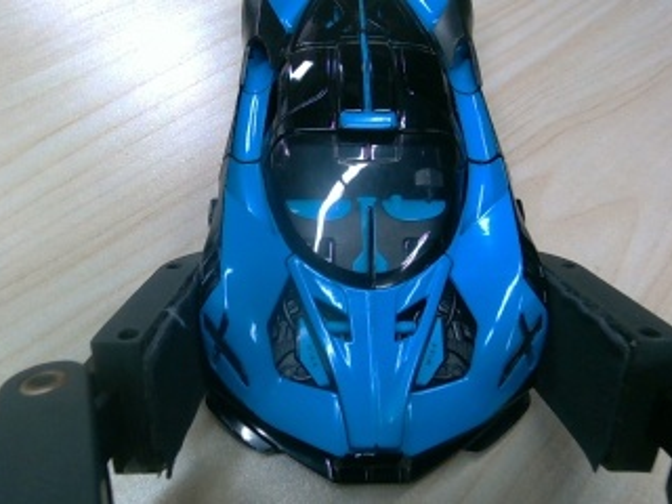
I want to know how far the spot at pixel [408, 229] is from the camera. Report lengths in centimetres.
Its depth is about 8 centimetres.
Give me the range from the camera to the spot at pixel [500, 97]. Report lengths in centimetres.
It's roughly 15 centimetres from the lens.
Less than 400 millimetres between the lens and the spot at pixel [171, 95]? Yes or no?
Yes.
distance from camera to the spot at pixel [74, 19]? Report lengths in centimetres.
Its depth is about 17 centimetres.
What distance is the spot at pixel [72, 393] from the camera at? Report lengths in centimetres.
Estimated at 6 centimetres.
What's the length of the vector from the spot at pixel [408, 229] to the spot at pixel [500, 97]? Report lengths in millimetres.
Somewhere around 93 millimetres.
